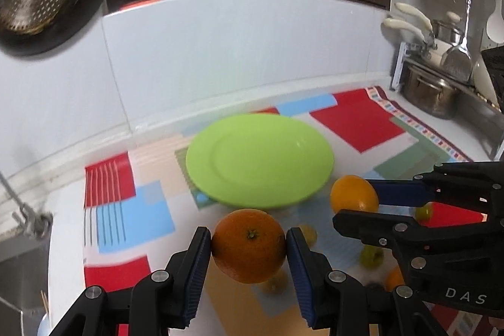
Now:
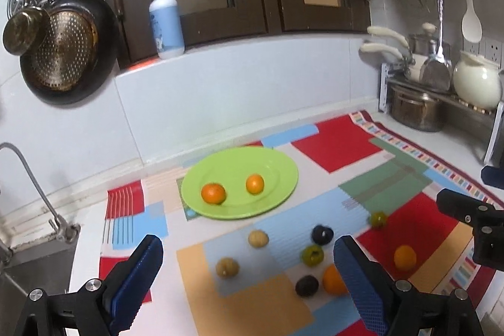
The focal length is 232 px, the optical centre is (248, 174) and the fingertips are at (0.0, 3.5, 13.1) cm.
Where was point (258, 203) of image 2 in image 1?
[293, 188]
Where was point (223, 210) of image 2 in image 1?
[248, 196]
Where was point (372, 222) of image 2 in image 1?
[417, 214]
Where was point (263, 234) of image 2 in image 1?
[311, 230]
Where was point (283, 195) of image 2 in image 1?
[321, 179]
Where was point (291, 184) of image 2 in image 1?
[328, 165]
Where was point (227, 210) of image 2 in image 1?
[253, 195]
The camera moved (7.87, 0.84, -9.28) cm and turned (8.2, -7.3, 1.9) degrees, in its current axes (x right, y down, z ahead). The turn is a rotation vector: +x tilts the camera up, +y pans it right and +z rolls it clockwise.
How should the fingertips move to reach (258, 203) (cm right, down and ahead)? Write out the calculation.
Match in image 1: (293, 188)
Lens distortion: small
Corrected for the turn = (293, 188) rotated by (-8.2, 7.3, -1.9) degrees = (327, 221)
Shift in x = 327 - 258 = 69 px
Pixels from centre = 327 - 248 = 79 px
Depth = (focal length * move right - pixels from centre * move ahead) / shift = (232 * 7.87 - 79 * (-9.28)) / 69 = (1825.84 - (-733.12)) / 69 = 2558.96 / 69 = 37.1 cm
Right of the camera: about 1.7 cm
Down from the camera: about 4.8 cm
Offset = (right, down, depth) - fingertips = (1.7, 4.8, 37.1) - (0.0, 3.5, 13.1) = (1.7, 1.3, 24.0) cm
Would closing now pinch that exact spot? no
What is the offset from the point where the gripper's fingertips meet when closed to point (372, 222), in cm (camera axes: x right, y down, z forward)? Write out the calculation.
Match in image 1: (417, 214)
Lens distortion: too large to triangulate
Estimated depth: about 29.3 cm
Right of the camera: about 17.9 cm
Down from the camera: about 7.0 cm
Offset = (right, down, depth) - fingertips = (17.9, 7.0, 29.3) - (0.0, 3.5, 13.1) = (17.9, 3.5, 16.2) cm
Would closing now pinch that exact spot? no
